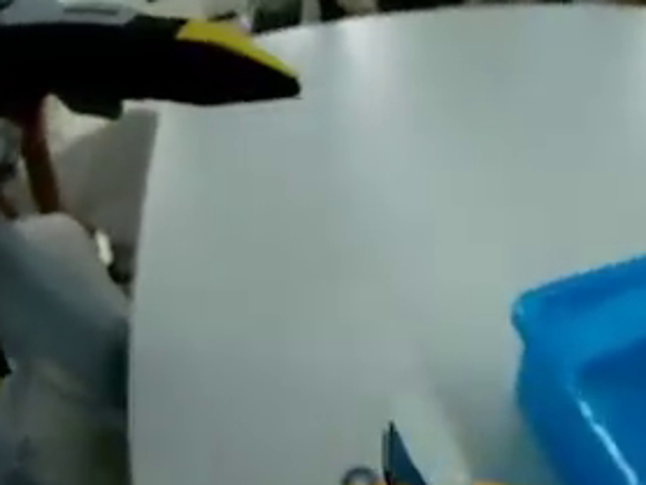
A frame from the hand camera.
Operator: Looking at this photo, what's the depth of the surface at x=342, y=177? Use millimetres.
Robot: 344
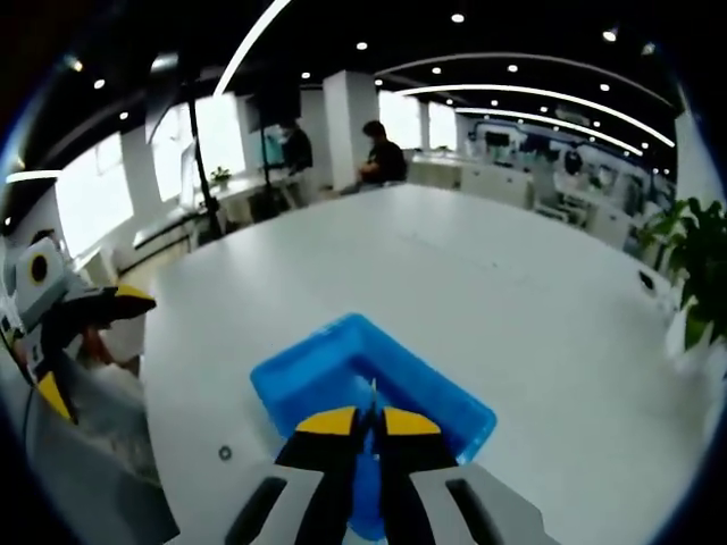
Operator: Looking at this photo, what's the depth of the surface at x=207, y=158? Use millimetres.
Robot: 2777
